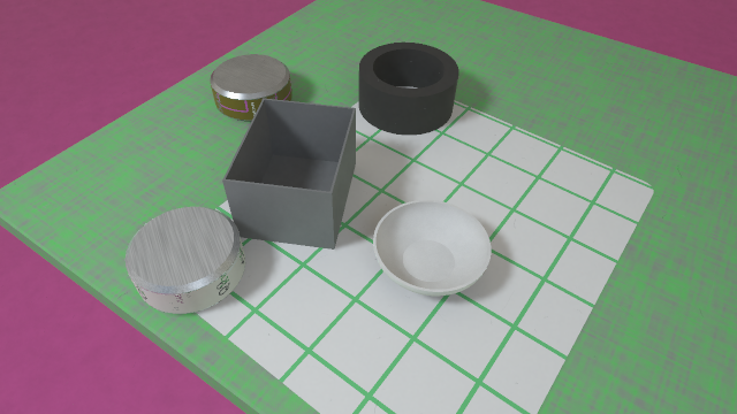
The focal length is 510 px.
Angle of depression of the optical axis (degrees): 47 deg
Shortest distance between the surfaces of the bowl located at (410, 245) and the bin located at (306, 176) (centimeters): 3.3 cm
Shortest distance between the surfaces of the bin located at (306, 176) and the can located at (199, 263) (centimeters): 0.4 cm
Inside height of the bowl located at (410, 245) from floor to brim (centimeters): 2.4 cm
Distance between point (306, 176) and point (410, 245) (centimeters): 12.6 cm
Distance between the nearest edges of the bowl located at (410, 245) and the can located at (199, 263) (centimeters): 10.3 cm
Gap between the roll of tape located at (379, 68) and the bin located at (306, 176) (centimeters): 6.0 cm
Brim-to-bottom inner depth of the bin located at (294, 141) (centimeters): 6.6 cm
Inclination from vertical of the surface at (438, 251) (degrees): 90 deg
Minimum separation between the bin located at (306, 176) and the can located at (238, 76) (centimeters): 5.5 cm
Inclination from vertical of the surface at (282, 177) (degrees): 90 deg
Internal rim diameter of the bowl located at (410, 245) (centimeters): 8.9 cm
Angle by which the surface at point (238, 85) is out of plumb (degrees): 90 deg
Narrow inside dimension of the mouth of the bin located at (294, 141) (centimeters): 8.1 cm
